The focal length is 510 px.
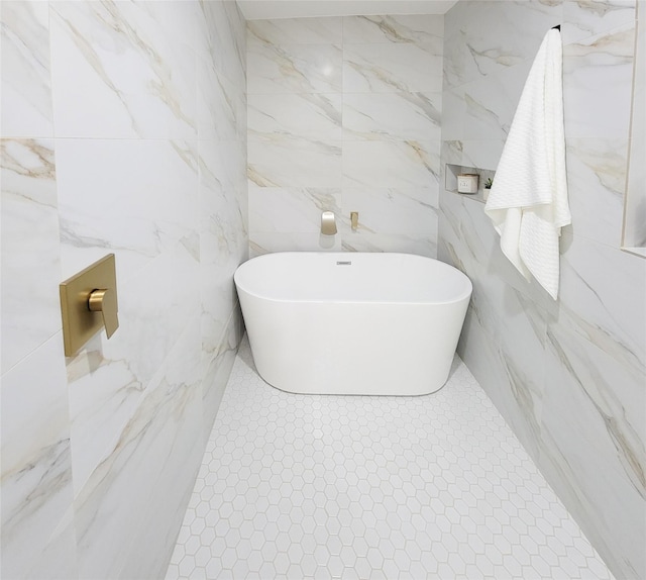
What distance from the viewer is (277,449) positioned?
7.83ft

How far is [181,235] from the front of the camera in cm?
186

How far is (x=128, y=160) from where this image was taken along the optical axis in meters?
1.33

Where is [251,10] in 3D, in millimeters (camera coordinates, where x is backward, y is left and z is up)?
(-3451, 479, 1880)

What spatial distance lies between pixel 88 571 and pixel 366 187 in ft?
10.5

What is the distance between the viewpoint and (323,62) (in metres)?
3.68

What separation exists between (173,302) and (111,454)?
0.61m

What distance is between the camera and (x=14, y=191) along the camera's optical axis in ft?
2.63

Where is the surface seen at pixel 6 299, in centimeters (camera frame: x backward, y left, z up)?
(-78, 48, -1)

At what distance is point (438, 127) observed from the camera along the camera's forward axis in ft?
12.3

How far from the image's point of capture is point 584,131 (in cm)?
182

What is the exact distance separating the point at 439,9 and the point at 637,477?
3.16 metres

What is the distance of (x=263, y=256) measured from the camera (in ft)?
12.1

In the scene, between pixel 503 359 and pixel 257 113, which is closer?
pixel 503 359

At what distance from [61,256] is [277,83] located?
3122 mm

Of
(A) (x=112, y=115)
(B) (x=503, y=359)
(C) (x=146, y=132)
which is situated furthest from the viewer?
(B) (x=503, y=359)

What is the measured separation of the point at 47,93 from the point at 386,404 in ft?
7.55

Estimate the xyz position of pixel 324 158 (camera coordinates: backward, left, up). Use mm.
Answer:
(-3826, -11, 984)

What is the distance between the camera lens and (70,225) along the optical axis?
3.30ft

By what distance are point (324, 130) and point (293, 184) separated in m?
0.45

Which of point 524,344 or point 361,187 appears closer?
point 524,344

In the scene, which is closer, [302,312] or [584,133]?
[584,133]

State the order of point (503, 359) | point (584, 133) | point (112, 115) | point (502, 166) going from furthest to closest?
point (503, 359) → point (502, 166) → point (584, 133) → point (112, 115)
